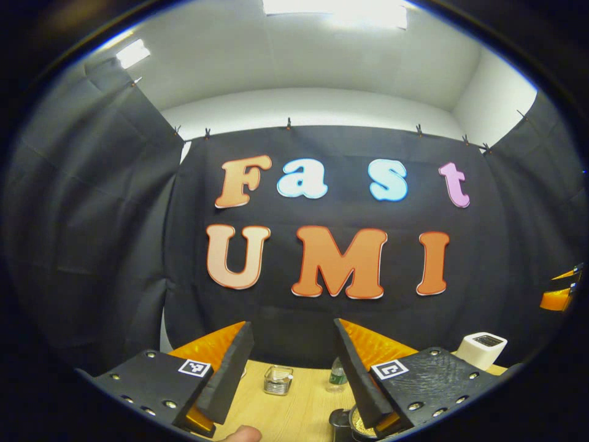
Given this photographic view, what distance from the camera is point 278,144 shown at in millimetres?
931

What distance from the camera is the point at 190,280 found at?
0.733 meters

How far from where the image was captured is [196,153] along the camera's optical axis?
1011mm

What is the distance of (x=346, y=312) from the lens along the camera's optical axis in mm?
610

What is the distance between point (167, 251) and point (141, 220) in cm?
20.7

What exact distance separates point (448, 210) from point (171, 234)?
125.6 cm

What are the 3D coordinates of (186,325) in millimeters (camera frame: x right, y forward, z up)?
(-465, 630, -512)

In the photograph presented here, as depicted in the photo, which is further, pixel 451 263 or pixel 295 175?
pixel 295 175

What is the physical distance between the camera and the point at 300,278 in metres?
0.675

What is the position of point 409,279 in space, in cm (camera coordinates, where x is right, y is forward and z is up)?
(43.3, 60.9, -24.6)

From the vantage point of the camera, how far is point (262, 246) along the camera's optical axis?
0.738 meters

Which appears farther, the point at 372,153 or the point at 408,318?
the point at 372,153

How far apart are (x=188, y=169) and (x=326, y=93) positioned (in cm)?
156.3

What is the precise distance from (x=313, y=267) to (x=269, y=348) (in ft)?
1.362

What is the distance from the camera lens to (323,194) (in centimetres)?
78.1

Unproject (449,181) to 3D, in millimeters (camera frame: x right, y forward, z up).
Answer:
(724, 678, 212)

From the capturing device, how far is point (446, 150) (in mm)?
728

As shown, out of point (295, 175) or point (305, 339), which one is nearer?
point (305, 339)

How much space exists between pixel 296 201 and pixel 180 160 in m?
0.837

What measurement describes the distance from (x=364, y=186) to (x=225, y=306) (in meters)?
0.798

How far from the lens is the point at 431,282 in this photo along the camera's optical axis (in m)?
0.574
